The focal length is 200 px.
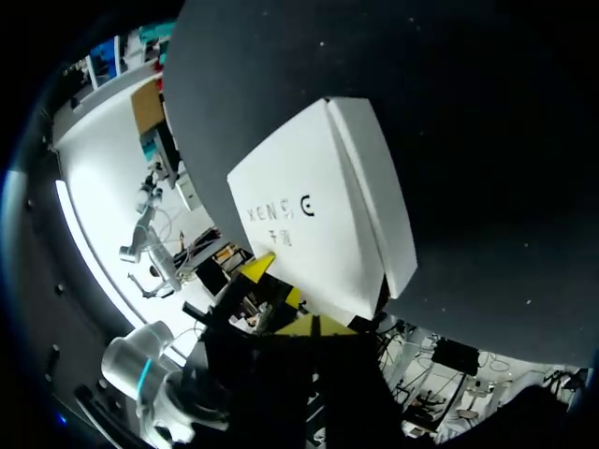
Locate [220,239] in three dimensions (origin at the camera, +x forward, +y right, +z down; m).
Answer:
(1.798, -0.918, -0.001)

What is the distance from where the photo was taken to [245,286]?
0.184 m

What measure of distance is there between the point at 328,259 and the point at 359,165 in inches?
2.81

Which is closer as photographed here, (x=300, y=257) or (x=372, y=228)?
(x=372, y=228)

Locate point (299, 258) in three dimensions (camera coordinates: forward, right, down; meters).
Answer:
(0.174, -0.011, 0.017)

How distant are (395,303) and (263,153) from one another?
0.209m

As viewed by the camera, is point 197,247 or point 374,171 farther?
point 197,247

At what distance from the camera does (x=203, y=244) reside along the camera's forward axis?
5.793ft

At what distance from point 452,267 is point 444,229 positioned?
0.115ft

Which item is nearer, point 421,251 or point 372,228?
point 372,228

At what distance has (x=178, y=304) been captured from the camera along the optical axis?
2.548 metres

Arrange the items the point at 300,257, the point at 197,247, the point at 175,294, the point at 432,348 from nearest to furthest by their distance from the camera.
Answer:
the point at 300,257
the point at 432,348
the point at 197,247
the point at 175,294

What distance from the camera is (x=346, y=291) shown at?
142mm

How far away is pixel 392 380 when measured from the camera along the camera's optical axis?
706mm

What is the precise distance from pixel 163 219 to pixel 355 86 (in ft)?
10.667

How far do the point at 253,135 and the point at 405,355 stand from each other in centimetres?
108.1

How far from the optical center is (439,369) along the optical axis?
1.494 m

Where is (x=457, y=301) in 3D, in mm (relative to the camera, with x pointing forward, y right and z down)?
(138, 133, 57)

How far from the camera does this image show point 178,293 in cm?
255.5

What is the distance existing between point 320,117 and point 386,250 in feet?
0.293

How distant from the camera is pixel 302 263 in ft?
0.572

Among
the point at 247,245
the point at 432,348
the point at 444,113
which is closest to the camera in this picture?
the point at 444,113

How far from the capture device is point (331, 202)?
0.115 metres
